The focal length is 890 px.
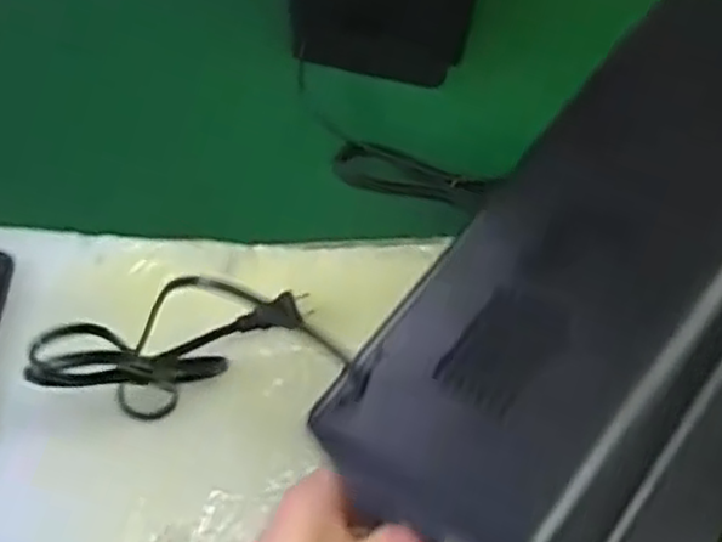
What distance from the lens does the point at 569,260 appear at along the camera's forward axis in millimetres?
433

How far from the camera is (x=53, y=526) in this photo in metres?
0.55

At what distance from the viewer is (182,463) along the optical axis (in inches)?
22.81

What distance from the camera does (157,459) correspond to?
57.7cm

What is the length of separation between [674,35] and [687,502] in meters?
0.23

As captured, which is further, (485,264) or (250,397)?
(250,397)

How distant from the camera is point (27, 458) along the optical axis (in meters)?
0.56

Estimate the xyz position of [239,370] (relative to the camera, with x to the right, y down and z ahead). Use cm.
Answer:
(-8.2, 6.5, 59.7)

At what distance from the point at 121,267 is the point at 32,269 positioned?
0.07m

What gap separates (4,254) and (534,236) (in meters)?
0.39

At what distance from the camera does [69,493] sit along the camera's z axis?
562 mm

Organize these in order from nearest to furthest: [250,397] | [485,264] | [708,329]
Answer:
1. [708,329]
2. [485,264]
3. [250,397]

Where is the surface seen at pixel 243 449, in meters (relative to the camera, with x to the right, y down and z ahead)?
(-0.078, 0.115, 0.587)

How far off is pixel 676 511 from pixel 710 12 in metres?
0.24

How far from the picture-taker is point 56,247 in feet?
2.10

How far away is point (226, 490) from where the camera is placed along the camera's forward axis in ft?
1.90

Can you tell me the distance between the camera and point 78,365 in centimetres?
46.5

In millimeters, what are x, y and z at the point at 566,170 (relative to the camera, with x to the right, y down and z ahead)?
(105, -53, 461)

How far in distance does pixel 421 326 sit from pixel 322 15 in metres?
0.31

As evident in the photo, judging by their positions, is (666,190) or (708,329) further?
(666,190)

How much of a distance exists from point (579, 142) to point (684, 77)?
6.1cm

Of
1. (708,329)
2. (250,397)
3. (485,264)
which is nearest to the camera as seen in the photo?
(708,329)
